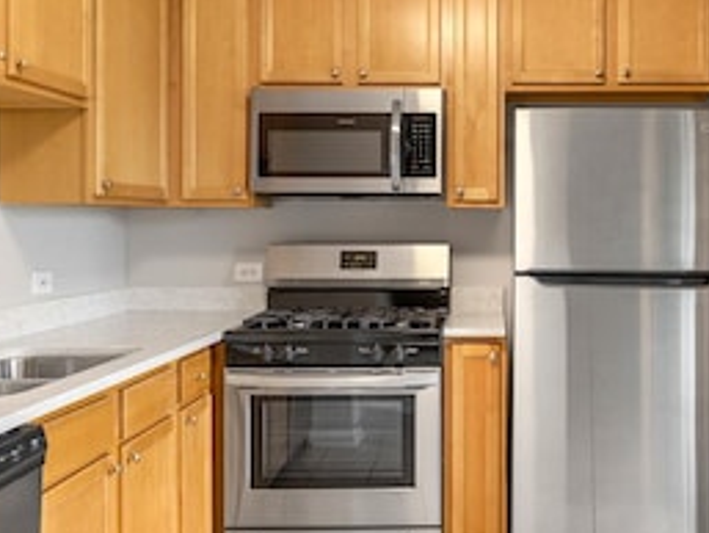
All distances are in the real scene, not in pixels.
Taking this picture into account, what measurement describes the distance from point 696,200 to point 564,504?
116 cm

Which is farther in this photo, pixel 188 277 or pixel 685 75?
pixel 188 277

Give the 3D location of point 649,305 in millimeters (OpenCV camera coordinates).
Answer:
(1029, 135, 2988)

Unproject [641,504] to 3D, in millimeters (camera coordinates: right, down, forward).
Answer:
(1005, 824, 3037)

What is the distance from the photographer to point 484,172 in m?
3.43

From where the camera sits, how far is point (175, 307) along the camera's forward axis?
12.9ft

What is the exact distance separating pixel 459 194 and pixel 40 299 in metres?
1.54

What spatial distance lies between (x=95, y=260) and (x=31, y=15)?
128cm

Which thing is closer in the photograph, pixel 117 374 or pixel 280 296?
pixel 117 374

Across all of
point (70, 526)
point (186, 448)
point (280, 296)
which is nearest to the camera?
point (70, 526)

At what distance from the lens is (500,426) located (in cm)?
325

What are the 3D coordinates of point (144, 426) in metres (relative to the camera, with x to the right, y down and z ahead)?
(-0.58, 0.45, 2.70)

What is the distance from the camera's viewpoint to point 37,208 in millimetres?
3265

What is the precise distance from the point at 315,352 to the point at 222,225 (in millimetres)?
926

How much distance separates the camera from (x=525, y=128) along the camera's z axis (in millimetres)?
3052

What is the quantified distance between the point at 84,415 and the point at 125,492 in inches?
15.1

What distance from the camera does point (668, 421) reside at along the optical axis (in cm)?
300

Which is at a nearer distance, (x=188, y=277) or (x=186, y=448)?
(x=186, y=448)

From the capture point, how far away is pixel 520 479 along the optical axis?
3144mm

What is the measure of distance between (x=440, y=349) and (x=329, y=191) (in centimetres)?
77

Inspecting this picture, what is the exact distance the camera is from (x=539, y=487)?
3122mm

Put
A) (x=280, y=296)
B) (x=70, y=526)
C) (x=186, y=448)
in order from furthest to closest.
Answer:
(x=280, y=296)
(x=186, y=448)
(x=70, y=526)

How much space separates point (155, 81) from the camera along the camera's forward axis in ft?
11.5
